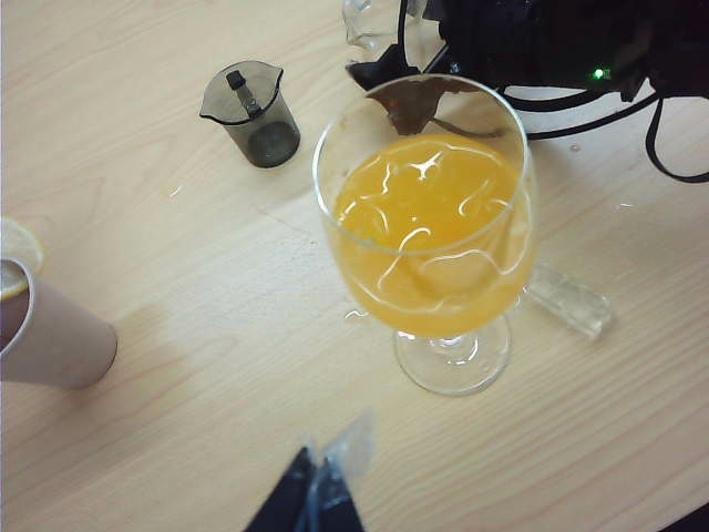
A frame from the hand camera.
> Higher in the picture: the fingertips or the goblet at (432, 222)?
the goblet at (432, 222)
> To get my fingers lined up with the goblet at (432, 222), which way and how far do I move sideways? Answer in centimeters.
3.3 cm to the right
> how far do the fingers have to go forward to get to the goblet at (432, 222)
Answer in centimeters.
10.3 cm
